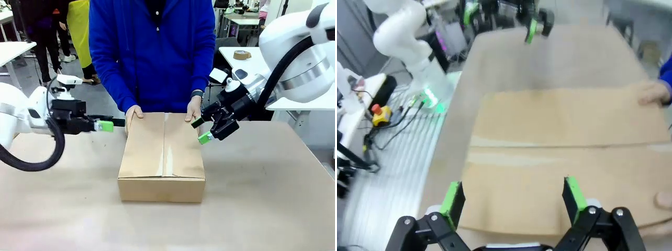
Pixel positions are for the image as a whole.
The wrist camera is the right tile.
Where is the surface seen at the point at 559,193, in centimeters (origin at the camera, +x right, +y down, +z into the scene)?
(7.1, 8.3, 22.9)

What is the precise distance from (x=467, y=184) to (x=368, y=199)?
53.7cm

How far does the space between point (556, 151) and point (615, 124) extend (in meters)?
0.109

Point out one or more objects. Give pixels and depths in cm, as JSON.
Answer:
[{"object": "lid", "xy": [561, 152], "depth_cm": 26.2}]

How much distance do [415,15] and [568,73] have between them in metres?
0.523

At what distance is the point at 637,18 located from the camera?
71.24 inches

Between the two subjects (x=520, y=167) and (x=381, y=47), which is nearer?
(x=520, y=167)

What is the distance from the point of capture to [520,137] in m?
0.289

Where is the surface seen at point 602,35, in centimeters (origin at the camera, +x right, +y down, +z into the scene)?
(36.5, -35.2, 58.2)

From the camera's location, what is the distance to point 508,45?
0.634m

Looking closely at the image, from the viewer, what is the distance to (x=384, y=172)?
58.2 cm

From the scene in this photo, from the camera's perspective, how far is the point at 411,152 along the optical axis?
615 mm

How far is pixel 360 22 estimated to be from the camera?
2349 millimetres

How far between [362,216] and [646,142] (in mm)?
817

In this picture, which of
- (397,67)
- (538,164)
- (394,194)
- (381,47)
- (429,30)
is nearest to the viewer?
(538,164)

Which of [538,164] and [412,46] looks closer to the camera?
[538,164]

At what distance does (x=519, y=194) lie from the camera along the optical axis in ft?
0.784

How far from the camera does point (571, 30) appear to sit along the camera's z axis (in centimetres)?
63.0
